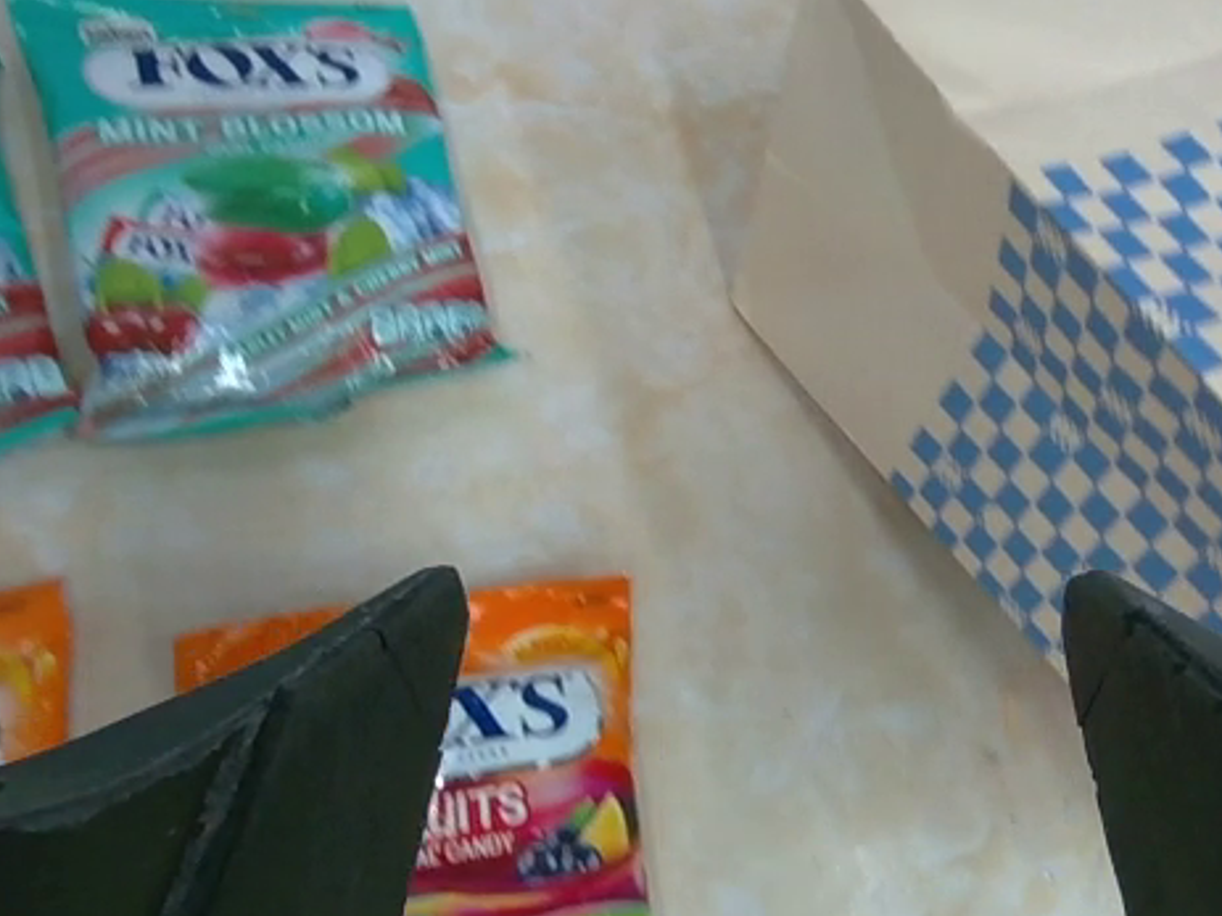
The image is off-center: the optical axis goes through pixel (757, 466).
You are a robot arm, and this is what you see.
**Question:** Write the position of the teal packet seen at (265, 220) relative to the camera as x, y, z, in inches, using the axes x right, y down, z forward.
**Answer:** [-6.3, -3.2, 13.1]

